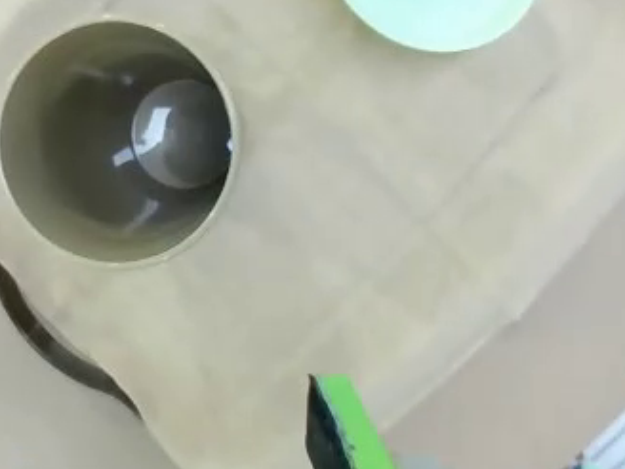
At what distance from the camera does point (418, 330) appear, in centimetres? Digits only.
38.9
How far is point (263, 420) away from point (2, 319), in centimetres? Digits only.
17.5
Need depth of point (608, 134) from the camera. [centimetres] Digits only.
37.2
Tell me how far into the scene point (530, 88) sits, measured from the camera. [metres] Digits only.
0.382
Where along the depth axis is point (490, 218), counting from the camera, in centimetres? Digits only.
38.6
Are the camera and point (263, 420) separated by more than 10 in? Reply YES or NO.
YES
